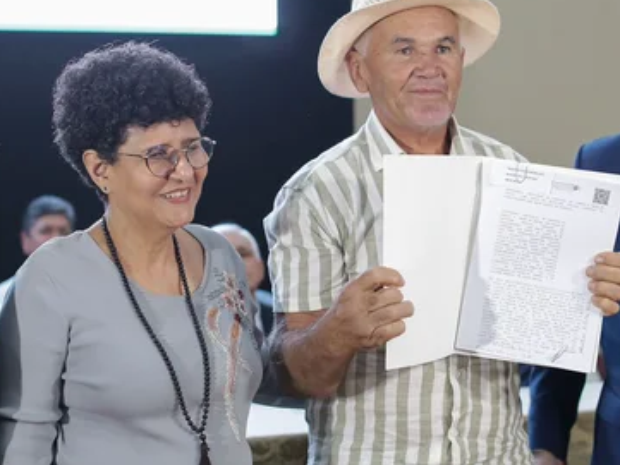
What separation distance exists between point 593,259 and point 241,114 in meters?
4.04

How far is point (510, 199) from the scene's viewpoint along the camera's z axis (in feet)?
6.42

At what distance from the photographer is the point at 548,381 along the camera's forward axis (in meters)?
2.37

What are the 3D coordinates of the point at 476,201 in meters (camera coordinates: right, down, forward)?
(0.28, -0.05, 1.97)

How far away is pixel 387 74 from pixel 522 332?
520 millimetres

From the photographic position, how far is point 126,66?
1931 mm

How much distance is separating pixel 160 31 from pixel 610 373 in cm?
364

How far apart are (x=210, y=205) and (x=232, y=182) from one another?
0.16 m

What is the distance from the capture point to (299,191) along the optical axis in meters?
2.08

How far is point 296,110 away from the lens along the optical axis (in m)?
5.90

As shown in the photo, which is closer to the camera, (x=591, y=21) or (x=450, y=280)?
(x=450, y=280)

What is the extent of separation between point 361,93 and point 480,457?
720mm

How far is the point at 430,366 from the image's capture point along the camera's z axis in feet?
6.70

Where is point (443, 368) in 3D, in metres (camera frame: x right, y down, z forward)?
(0.23, 0.24, 2.04)

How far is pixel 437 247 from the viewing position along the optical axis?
6.44ft

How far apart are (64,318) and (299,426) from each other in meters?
1.14

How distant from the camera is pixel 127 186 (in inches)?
75.5

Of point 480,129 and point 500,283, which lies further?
point 480,129

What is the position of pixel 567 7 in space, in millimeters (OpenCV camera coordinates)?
(1268, -1107, 5839)

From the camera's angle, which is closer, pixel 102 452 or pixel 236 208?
pixel 102 452

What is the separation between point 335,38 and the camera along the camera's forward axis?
7.22ft
